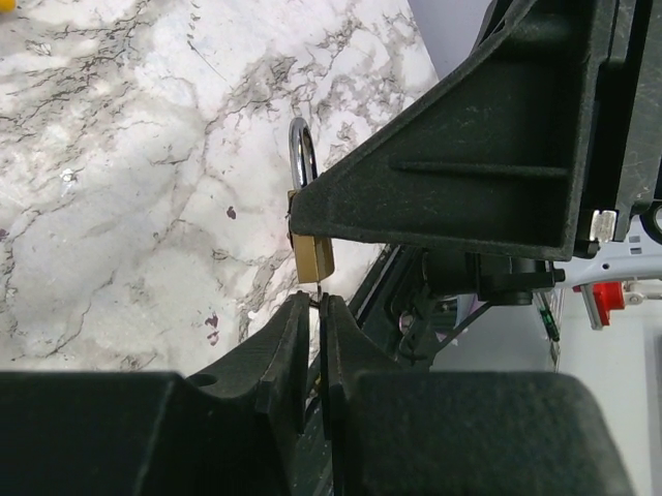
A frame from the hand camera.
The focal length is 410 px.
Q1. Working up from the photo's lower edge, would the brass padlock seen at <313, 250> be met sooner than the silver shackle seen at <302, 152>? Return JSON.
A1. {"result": "yes"}

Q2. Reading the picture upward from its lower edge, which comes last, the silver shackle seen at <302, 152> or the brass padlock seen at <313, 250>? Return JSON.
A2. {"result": "the silver shackle"}

